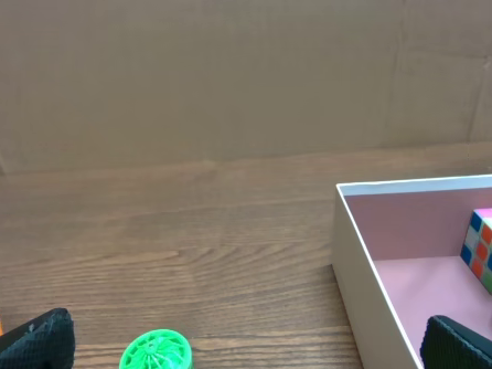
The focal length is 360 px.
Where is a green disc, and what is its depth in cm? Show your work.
Position in the image: (157, 357)
Opposite edges: (120, 363), (191, 363)
Apparent span = 191 - 120 = 71 px
Physical span: about 5.0 cm
Depth = focal length * physical span / apparent span = 360 * 5.0 / 71 = 25.4 cm
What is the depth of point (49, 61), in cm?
51.6
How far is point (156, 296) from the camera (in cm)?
33.8
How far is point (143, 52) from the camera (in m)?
0.516
